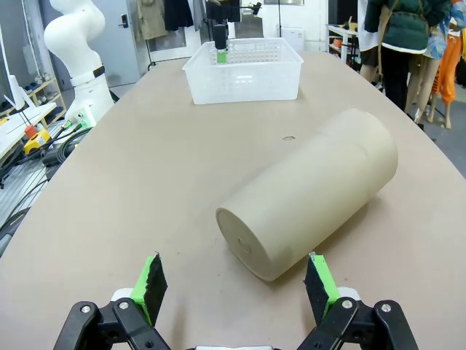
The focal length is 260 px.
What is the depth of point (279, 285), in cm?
19.1
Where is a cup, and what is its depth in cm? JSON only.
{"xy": [309, 195], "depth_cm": 17.1}
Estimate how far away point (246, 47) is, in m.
0.638
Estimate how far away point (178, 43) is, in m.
3.351
